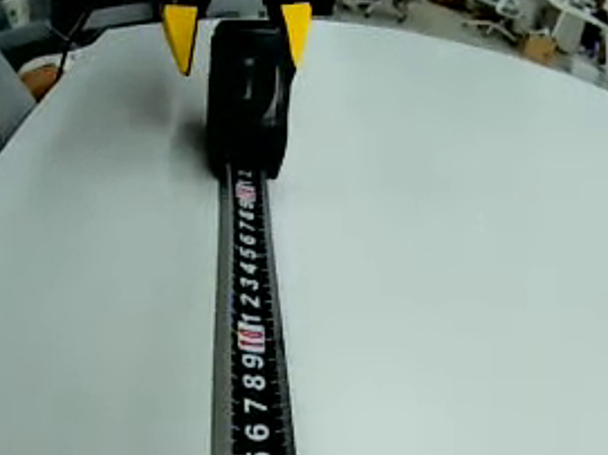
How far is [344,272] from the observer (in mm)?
221

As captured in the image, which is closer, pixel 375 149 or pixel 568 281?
pixel 568 281

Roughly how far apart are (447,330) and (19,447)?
182mm

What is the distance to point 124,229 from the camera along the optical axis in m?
0.232

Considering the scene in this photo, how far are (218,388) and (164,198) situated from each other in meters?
0.127

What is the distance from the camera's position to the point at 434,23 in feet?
13.105

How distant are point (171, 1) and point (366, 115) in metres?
0.168

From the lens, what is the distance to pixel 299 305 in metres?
0.201

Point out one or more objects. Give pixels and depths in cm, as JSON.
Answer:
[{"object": "blade", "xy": [259, 415], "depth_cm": 14.5}]

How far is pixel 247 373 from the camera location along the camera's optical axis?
0.522ft

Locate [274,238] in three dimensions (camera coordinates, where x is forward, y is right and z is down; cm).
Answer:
(23.4, -1.4, 0.5)

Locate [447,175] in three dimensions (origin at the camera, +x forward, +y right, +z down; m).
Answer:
(0.308, 0.094, -0.038)

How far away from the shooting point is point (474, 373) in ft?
0.604

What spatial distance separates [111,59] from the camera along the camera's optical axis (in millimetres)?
461

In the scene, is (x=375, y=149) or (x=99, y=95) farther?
(x=99, y=95)

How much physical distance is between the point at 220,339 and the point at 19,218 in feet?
0.494

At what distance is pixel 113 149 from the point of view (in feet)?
0.980

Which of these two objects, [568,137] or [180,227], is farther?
[568,137]
